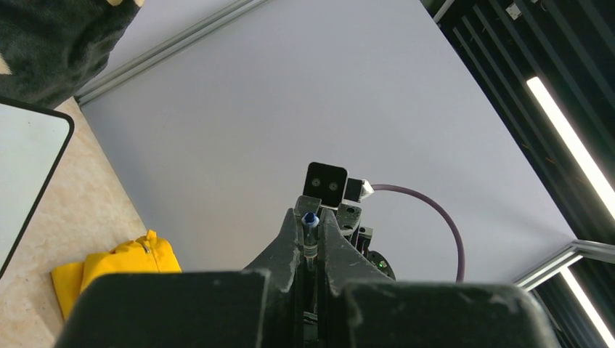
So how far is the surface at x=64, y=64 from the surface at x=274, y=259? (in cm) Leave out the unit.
41.5

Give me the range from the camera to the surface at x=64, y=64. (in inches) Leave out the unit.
14.3

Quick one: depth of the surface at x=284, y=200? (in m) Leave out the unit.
0.831

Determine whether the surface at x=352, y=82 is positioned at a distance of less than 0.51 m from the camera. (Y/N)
N

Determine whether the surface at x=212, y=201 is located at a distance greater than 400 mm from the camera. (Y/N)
Y

